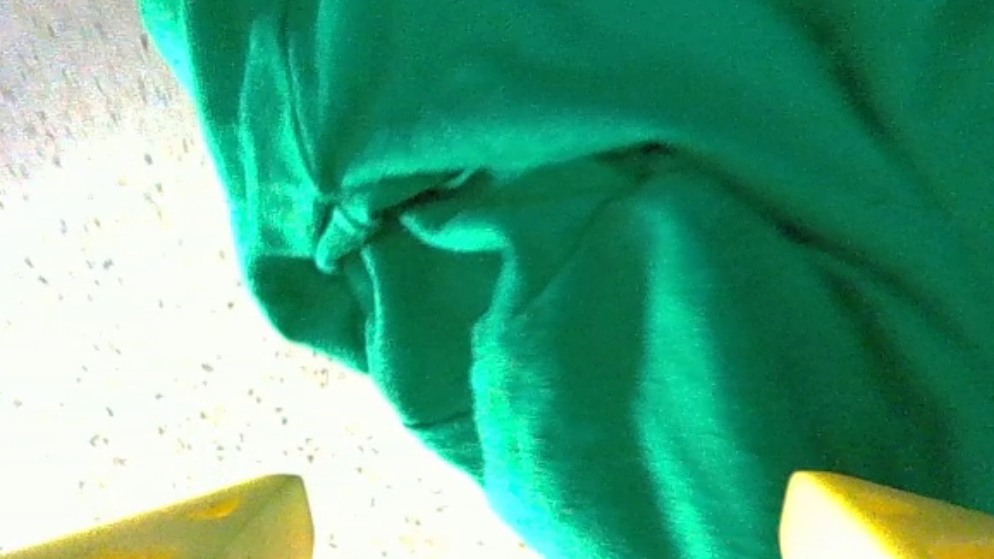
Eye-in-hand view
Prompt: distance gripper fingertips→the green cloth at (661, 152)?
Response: 6.6 cm

